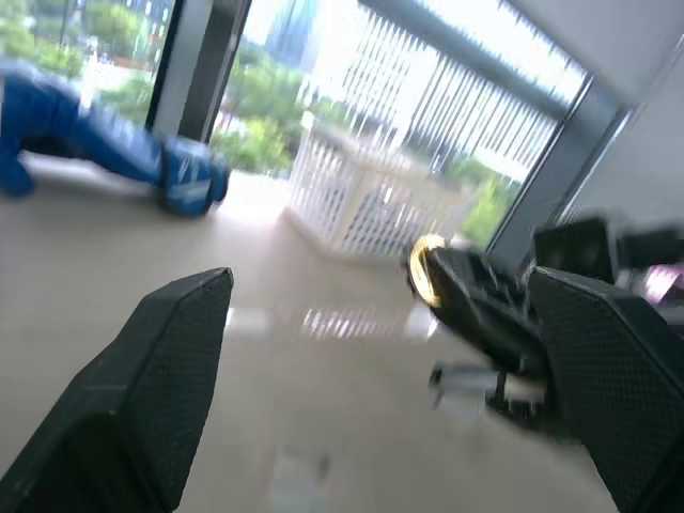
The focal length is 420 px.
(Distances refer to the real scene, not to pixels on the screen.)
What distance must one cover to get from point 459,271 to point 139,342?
14.8 cm

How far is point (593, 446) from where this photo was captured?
3.00 inches

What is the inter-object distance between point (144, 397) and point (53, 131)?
1.287 feet

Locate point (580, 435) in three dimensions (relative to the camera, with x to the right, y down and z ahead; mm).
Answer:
(46, 34, 81)

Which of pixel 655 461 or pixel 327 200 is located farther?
pixel 327 200

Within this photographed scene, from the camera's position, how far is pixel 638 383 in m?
0.064

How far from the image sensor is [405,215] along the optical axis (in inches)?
22.83

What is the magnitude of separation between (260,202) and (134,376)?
53.5cm

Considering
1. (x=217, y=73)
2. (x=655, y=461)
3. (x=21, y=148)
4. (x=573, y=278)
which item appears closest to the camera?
(x=655, y=461)

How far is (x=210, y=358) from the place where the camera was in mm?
87

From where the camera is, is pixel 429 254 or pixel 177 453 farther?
pixel 429 254

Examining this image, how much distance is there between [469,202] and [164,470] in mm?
628

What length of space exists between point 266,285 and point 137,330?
332 millimetres

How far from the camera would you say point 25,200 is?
335 millimetres

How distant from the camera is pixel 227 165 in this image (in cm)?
50.4

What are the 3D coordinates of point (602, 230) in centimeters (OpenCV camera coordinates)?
(11.7, -1.3, 18.9)

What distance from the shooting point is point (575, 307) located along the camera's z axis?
3.26 inches

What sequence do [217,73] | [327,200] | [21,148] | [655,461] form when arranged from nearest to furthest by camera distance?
[655,461], [21,148], [327,200], [217,73]

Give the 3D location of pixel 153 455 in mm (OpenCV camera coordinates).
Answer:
(-28, 30, 63)

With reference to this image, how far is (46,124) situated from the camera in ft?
1.135

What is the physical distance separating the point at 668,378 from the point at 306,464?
0.210 meters

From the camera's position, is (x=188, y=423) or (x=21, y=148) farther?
(x=21, y=148)

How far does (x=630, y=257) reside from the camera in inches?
7.44
